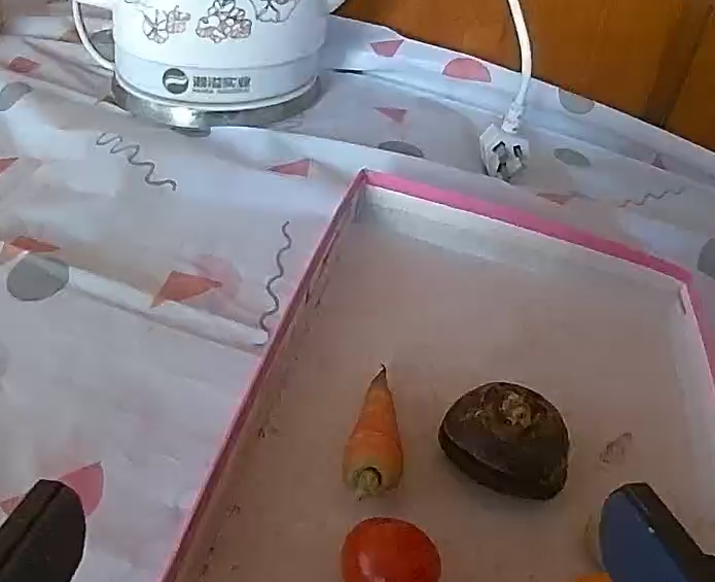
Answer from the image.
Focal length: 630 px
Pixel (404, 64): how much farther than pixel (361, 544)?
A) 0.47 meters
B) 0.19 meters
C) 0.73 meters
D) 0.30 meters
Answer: D) 0.30 meters
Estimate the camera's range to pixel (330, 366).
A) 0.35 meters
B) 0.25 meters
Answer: B) 0.25 meters
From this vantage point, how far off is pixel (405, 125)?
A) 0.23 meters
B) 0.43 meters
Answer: B) 0.43 meters
